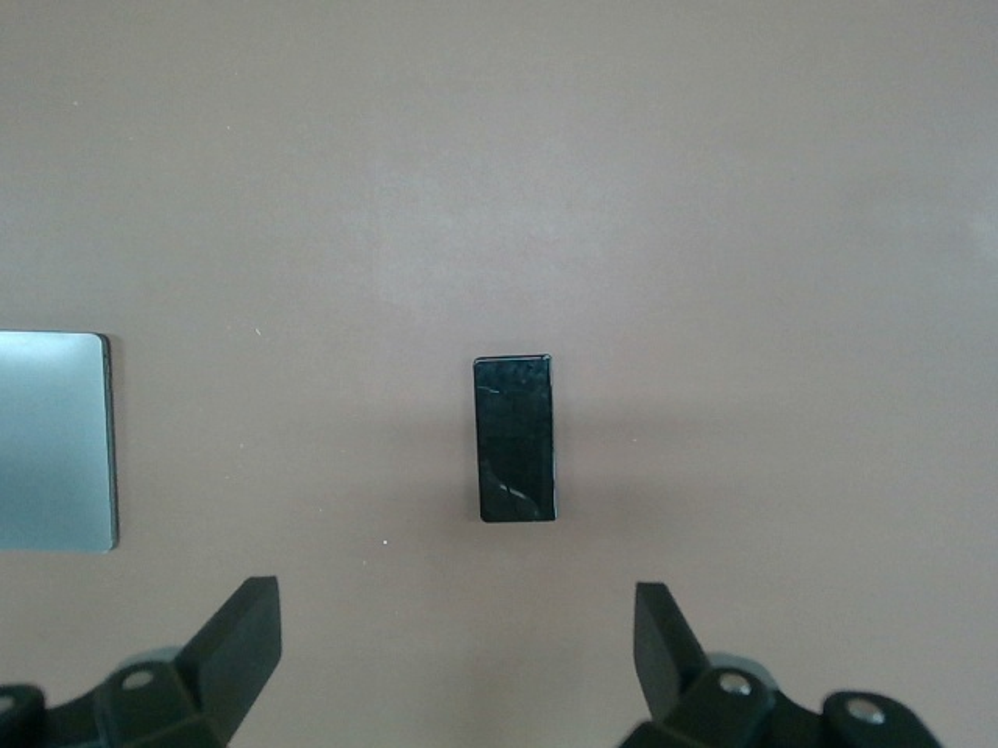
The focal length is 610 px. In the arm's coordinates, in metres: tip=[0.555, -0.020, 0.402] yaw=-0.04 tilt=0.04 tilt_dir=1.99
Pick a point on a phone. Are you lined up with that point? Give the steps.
Phone: at (516, 438)
Going straight down, the gripper lands at: (495, 407)
Error right in the image: about 0.019 m
Error up in the image: about -0.029 m
Image right, in the arm's axes = (cos(yaw), sin(yaw)) = (cos(-0.04), sin(-0.04)) = (0.999, -0.040)
Image up, in the arm's axes = (-sin(yaw), cos(yaw)) = (0.040, 0.999)
Move = error right * image right + error up * image up = 0.019 * (0.999, -0.040) + (-0.029) * (0.040, 0.999) = (0.018, -0.030) m
Target = tip + move = (0.555, -0.020) + (0.018, -0.030) = (0.573, -0.050) m
Length of the move = sqrt(0.018^2 + (-0.030)^2) = 0.035 m
Lined up (within 0.02 m)? 0.035 >= 0.02, so no
